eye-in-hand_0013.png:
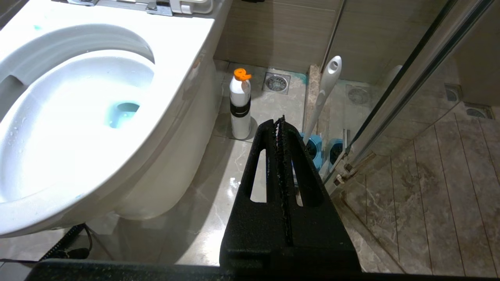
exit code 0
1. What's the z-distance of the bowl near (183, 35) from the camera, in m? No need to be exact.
0.49 m
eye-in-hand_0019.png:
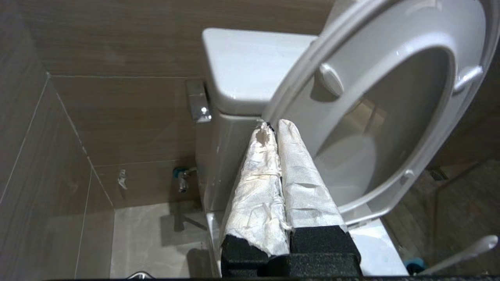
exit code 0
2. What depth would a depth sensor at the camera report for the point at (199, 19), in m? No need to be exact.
0.49 m
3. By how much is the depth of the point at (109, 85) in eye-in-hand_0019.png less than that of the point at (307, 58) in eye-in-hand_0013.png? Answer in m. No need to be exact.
0.40 m
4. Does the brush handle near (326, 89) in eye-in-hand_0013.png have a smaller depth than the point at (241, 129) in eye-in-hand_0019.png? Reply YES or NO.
NO
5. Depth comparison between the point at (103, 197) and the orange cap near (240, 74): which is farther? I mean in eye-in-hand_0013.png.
the orange cap near (240, 74)
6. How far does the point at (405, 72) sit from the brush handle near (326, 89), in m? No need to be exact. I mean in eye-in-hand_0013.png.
0.17 m
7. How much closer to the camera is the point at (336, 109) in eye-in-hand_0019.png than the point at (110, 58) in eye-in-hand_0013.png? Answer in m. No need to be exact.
0.28 m
